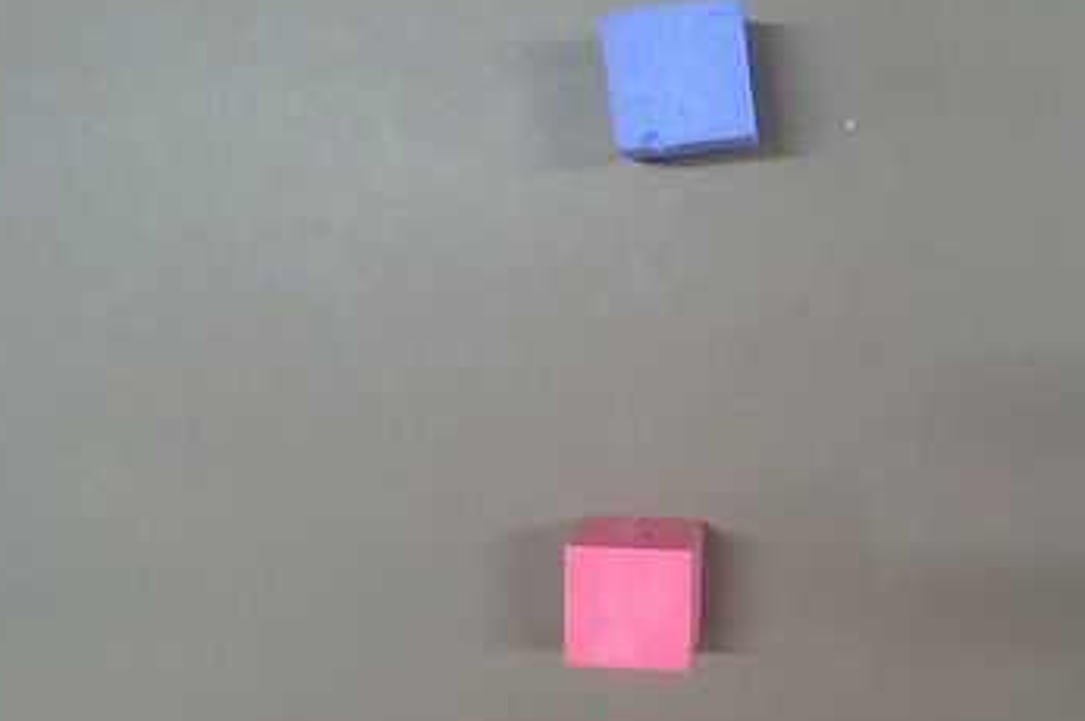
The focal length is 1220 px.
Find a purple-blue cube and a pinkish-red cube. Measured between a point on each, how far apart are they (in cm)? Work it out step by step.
Purple-blue cube: at (682, 79), depth: about 51.7 cm
Pinkish-red cube: at (635, 597), depth: about 56.4 cm
Gap across the image: about 22.6 cm
Depth gap = 56.4 - 51.7 = 4.7 cm
Distance = sqrt(gap across the image^2 + depth gap^2) = sqrt(22.6^2 + 4.7^2) = 23.1 cm
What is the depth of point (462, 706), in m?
0.642
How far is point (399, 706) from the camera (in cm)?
64.4
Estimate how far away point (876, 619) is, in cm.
62.1
